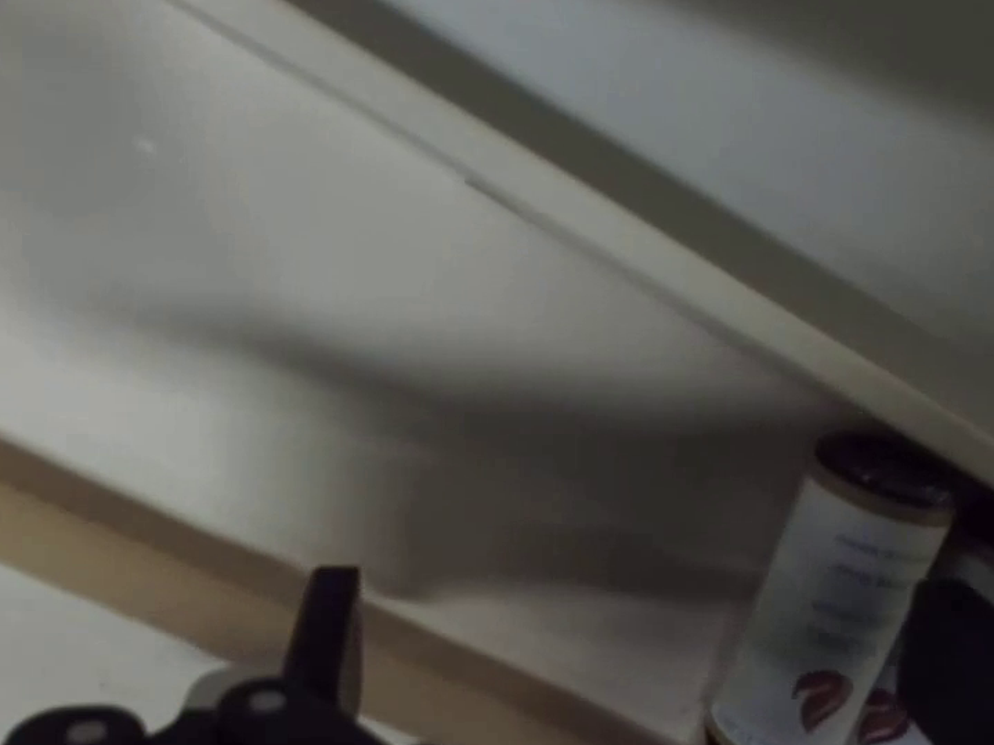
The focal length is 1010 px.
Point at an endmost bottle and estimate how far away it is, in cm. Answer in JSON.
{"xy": [830, 615], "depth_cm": 16.8}
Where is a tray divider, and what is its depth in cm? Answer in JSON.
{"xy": [14, 509], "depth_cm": 16.1}
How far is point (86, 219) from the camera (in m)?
0.147
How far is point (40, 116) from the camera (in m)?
0.140
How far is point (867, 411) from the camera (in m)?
0.154
